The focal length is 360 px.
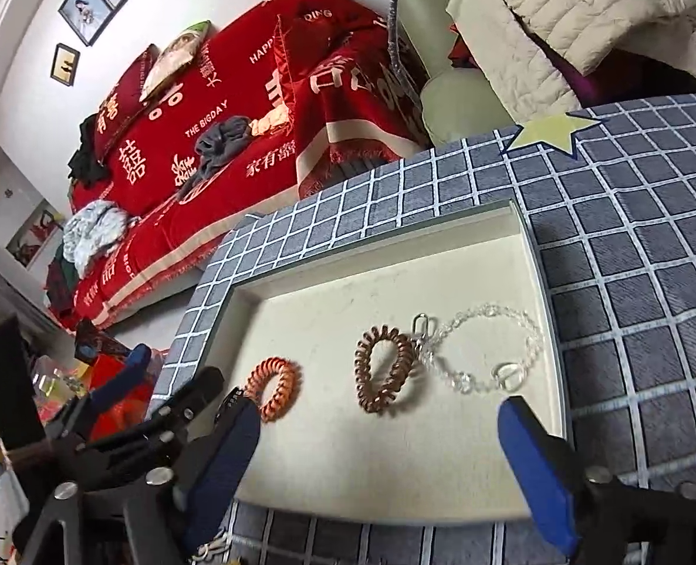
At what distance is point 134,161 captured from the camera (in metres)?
1.78

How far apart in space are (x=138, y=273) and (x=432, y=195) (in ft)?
5.19

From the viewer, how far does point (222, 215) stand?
1.20 metres

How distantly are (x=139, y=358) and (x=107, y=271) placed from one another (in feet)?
4.65

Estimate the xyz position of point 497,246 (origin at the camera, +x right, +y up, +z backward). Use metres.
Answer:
(0.115, 0.029, -0.262)

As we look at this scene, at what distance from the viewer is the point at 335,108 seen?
83.2 cm

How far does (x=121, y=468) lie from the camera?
12.8 centimetres

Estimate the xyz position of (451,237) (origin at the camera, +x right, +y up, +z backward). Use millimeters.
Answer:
(81, 36, -276)

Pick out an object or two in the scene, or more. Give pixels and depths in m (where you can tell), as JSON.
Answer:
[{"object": "clear bead bracelet", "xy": [482, 353]}, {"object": "checked grey tablecloth", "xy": [681, 288], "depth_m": 0.156}, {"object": "brown coil band", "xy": [388, 371]}]

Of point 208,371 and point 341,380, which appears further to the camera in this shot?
point 341,380

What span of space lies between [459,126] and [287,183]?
608 millimetres

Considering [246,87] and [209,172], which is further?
[246,87]

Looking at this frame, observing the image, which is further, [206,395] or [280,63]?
[280,63]

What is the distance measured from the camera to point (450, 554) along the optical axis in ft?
0.47

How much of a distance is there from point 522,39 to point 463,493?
637mm

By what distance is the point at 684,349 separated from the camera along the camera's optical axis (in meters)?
0.14

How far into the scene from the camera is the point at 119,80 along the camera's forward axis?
60.51 inches

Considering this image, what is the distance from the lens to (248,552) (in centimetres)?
20.0
